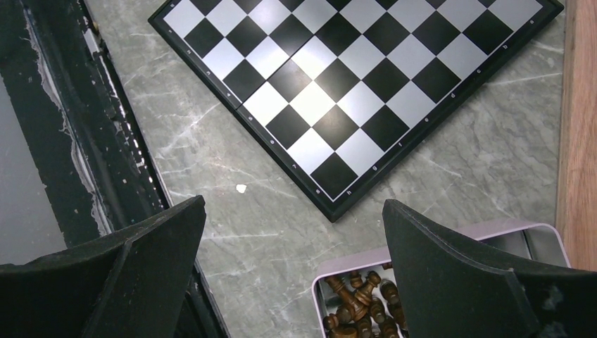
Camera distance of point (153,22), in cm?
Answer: Maybe 31.5 centimeters.
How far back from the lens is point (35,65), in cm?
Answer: Its depth is about 34.3 centimeters.
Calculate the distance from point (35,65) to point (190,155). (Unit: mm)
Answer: Estimated: 215 millimeters.
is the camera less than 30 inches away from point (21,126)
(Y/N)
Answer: Y
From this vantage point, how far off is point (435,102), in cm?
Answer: It's roughly 27.3 centimeters from the lens.
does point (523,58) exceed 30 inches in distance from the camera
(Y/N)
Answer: N
